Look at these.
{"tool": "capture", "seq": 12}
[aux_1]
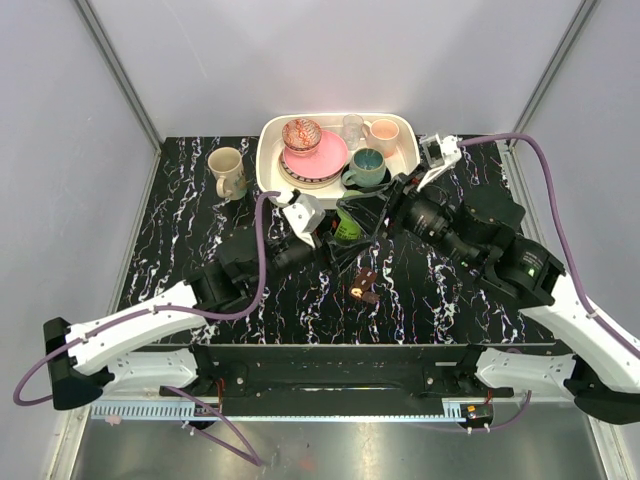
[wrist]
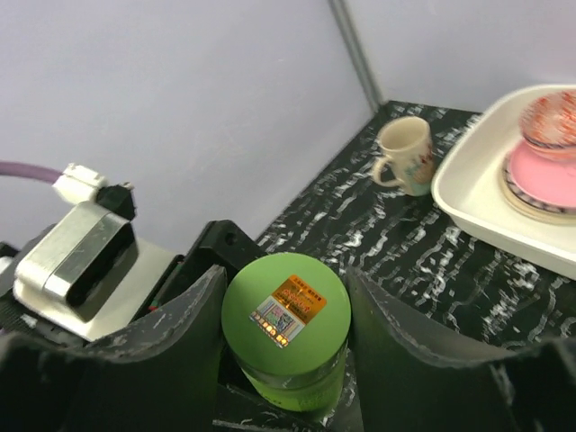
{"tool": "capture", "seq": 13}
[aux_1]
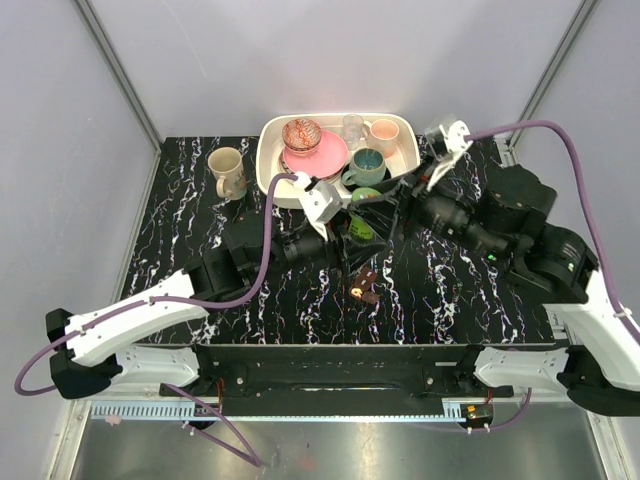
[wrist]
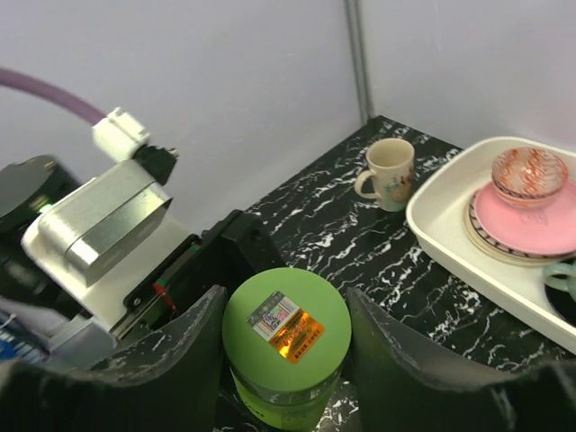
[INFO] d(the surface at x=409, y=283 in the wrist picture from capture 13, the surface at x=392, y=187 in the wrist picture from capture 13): 17.8 cm
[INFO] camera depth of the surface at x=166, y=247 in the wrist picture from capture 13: 17.3 cm
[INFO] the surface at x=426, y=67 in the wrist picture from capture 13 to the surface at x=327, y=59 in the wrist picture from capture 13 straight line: 22.1 cm
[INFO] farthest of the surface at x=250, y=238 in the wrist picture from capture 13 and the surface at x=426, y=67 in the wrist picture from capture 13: The surface at x=426, y=67 in the wrist picture from capture 13
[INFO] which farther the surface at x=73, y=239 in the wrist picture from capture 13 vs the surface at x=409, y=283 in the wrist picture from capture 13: The surface at x=409, y=283 in the wrist picture from capture 13
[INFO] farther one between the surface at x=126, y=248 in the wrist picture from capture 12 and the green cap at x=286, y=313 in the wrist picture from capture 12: The surface at x=126, y=248 in the wrist picture from capture 12
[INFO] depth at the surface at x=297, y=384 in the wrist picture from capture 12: 12.4 cm
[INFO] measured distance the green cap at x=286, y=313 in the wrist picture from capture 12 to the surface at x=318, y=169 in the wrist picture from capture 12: 82.4 cm
